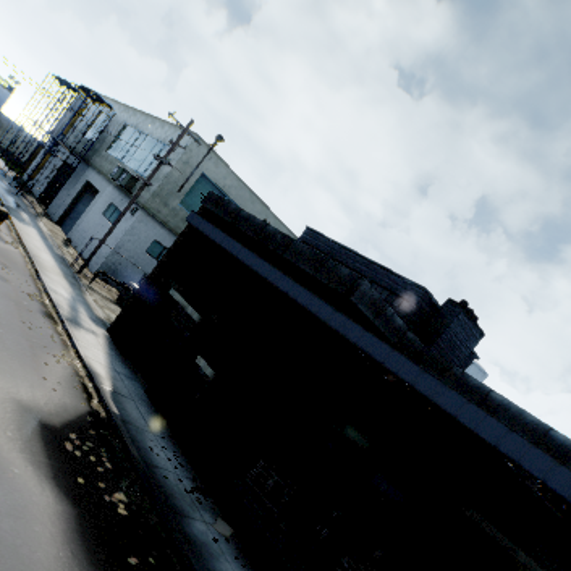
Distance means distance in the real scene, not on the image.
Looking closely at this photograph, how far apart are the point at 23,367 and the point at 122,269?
18.6m

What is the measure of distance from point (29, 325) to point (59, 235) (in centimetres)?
2054

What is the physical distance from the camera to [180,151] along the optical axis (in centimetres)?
3084

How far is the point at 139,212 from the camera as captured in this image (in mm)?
30484

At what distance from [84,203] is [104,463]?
2975 cm

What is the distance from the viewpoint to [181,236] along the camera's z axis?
69.9 feet

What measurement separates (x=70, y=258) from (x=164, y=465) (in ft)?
67.8

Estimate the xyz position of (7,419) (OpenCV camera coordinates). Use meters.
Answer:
(-5.75, 2.81, 10.11)

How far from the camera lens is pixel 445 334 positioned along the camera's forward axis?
17.3 m

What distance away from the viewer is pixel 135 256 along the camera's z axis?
3119 centimetres

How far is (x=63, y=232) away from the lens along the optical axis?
37355mm

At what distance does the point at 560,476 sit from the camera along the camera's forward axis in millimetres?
7700

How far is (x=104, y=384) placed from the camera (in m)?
15.4

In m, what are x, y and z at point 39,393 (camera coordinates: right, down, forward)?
(-6.07, 2.72, 12.21)

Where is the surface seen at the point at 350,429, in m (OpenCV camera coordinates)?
(2.09, 4.78, 16.40)

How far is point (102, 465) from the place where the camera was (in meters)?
11.2

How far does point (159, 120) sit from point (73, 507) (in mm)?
30104

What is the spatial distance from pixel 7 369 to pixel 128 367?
21.9 feet
